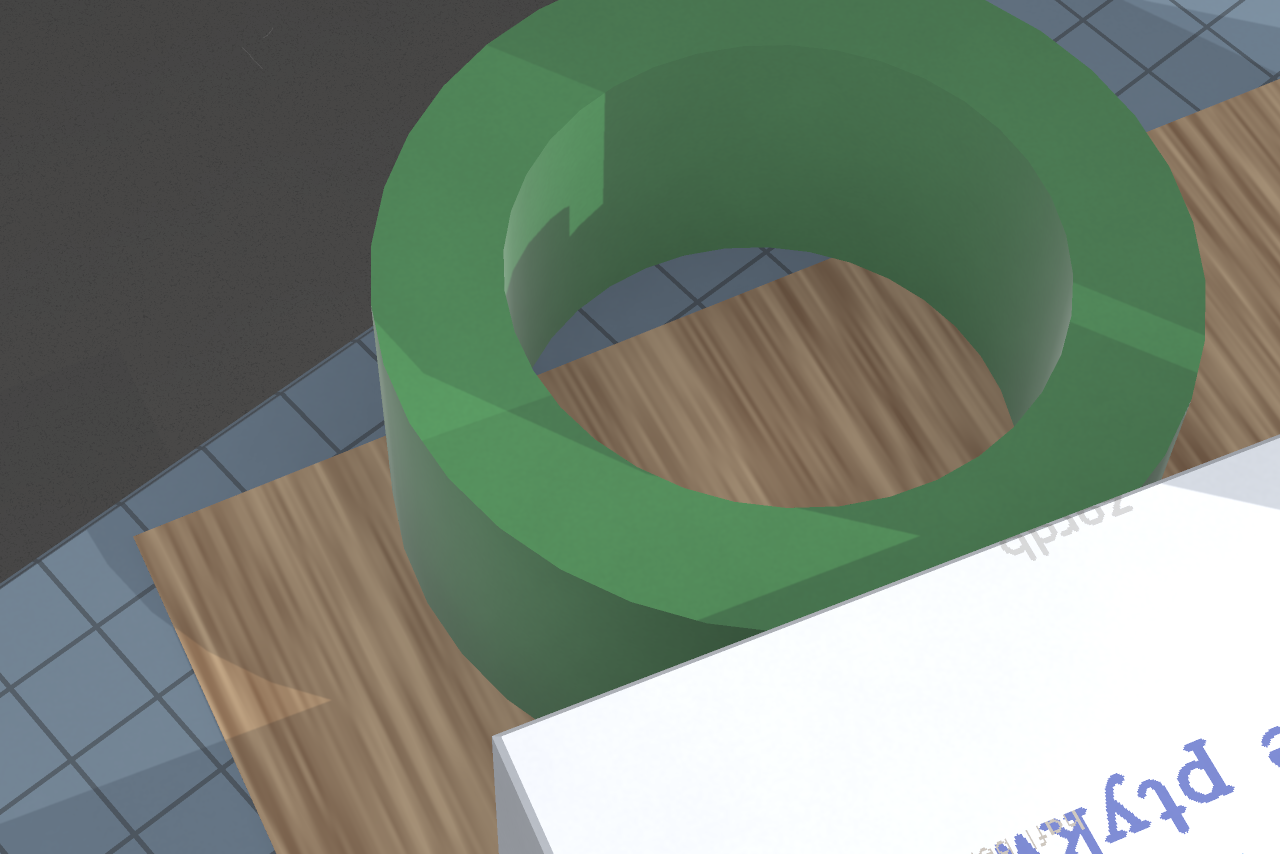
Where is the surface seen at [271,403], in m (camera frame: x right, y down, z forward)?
(-0.055, -0.004, 0.383)

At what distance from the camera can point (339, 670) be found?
1.178 ft

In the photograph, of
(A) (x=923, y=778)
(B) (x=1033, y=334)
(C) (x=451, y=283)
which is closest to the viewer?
(A) (x=923, y=778)

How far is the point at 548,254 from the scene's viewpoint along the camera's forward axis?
1.217 feet

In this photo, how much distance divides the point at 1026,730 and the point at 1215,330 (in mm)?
136

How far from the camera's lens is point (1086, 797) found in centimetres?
27.2

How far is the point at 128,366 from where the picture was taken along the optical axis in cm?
145.7

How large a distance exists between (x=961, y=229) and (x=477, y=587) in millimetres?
93

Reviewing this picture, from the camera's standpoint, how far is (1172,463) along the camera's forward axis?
1.249 feet

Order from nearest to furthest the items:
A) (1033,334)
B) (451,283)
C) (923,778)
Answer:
(923,778) < (451,283) < (1033,334)

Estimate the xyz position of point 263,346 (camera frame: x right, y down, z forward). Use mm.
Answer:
(-217, -46, 1467)

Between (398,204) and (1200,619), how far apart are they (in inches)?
4.85

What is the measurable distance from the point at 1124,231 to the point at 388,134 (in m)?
1.237

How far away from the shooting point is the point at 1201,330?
0.335 metres

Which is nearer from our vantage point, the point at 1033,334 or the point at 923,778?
the point at 923,778

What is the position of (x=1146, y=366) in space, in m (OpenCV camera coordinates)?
(0.066, -0.008, 0.332)

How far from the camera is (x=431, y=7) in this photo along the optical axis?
1.607m

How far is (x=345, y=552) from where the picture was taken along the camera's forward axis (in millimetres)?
369

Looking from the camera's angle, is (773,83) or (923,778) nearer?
(923,778)

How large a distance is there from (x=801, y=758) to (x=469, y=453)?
7.0 cm

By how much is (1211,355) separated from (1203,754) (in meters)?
0.128

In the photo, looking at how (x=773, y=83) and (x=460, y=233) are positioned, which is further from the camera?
(x=773, y=83)

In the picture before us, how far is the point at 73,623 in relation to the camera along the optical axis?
1.189ft
